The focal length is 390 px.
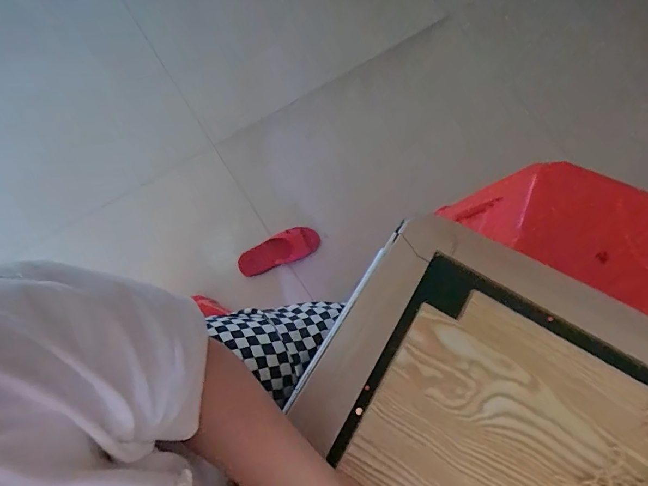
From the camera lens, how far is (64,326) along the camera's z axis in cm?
17.3

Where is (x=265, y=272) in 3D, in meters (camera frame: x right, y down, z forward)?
(-0.190, 0.097, 1.265)

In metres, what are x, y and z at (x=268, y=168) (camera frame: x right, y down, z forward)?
(-0.147, -0.198, 1.027)

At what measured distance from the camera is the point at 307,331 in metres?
0.604

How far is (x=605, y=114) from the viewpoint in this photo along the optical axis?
1440mm

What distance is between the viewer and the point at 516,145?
52.58 inches

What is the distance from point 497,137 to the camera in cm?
129.9

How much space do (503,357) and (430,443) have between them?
12.1 cm

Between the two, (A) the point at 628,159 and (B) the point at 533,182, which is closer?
(B) the point at 533,182

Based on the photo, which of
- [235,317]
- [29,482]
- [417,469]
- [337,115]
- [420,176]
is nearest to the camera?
[29,482]

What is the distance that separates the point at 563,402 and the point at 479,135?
1.057 m

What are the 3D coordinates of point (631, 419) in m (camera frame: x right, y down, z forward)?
(0.318, 0.183, 0.402)

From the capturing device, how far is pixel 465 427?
403 millimetres

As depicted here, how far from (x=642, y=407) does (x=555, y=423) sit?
9.4cm

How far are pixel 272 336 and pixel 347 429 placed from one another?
0.213 meters

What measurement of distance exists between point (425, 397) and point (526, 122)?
1175mm

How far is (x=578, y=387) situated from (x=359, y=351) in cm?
23.3

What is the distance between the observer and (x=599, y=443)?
0.396 metres

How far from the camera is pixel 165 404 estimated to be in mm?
249

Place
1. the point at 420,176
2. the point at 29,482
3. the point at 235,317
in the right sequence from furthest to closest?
the point at 420,176
the point at 235,317
the point at 29,482

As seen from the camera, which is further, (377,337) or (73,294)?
(377,337)

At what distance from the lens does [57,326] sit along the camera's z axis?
0.170 meters

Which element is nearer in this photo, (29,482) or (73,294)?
(29,482)
